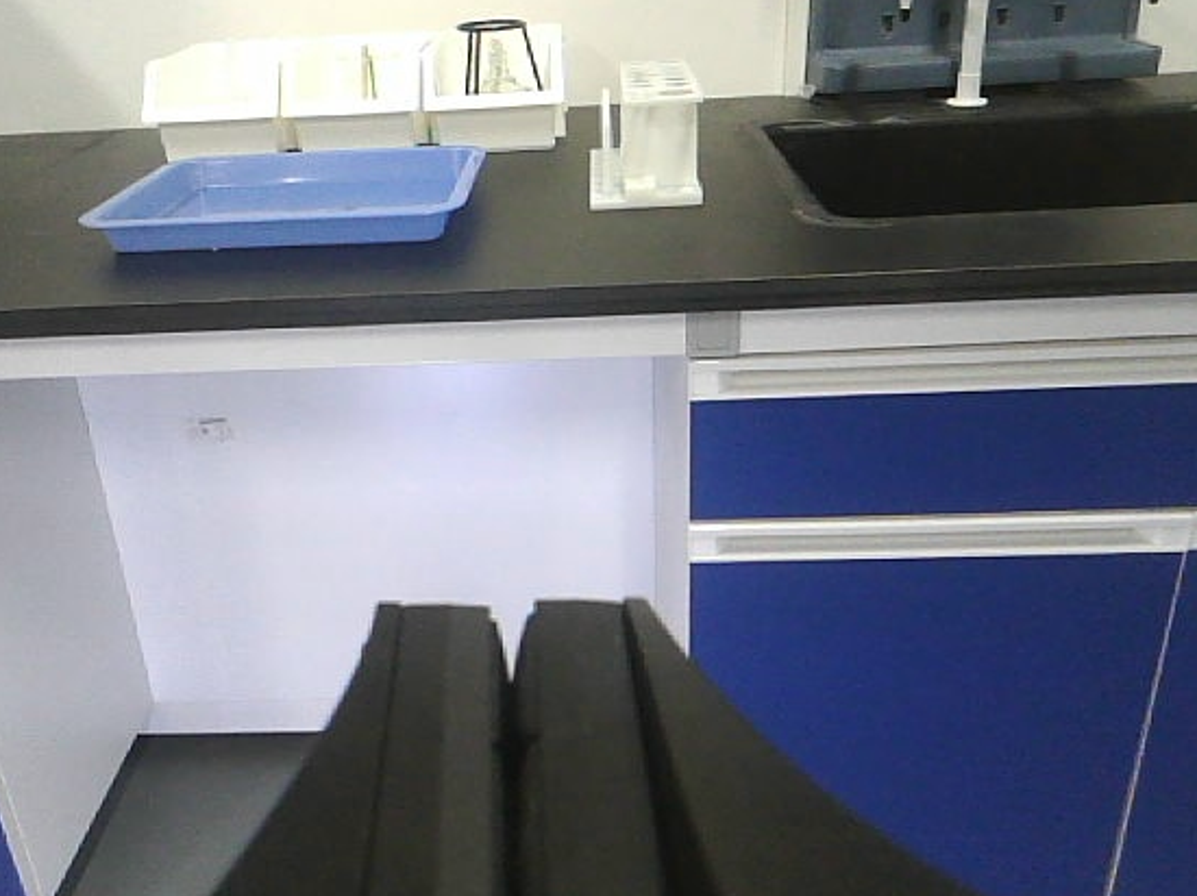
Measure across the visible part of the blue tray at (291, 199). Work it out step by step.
Real size ≈ 33.4 cm
Endpoints: (96, 207), (468, 192)
Apparent size = √((468 - 96)² + (207 - 192)²) = 372 px
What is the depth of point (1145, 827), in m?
0.950
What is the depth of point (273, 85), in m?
1.210
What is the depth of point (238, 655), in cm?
139.0
